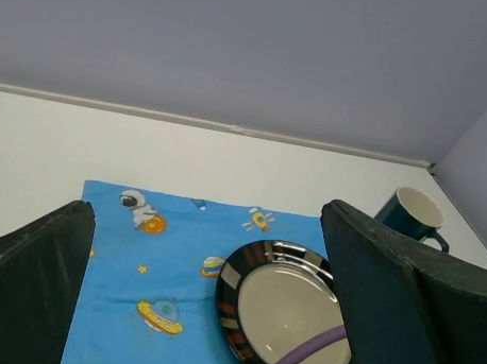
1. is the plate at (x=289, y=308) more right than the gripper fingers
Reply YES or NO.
YES
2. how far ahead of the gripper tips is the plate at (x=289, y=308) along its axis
10.6 cm
